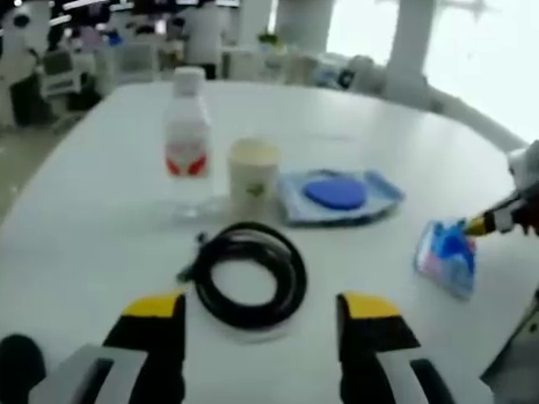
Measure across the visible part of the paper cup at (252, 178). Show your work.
Real size ≈ 5.4 cm
Endpoints: (230, 178), (276, 178)
Size in the image = 276 - 230 = 46 px
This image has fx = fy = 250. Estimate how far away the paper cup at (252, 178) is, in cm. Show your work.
Distance = focal length × real size / size in the image = 250 × 5.4 / 46 = 29.3 cm
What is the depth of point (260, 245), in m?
0.260
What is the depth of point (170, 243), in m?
0.262
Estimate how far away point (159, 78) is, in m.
2.021
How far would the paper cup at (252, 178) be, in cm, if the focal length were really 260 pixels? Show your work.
Distance = focal length × real size / size in the image = 260 × 5.4 / 46 = 30.5 cm
